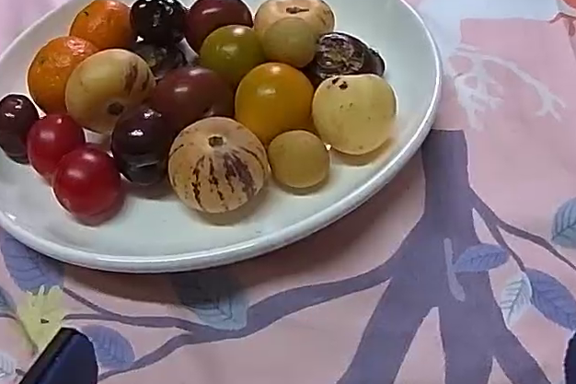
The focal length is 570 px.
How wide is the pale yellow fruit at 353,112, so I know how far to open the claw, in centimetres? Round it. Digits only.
4
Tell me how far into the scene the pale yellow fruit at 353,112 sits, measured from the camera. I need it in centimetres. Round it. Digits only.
25
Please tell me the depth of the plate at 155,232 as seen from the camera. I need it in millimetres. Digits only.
243
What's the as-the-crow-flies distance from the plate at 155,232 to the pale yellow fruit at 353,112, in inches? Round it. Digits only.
4
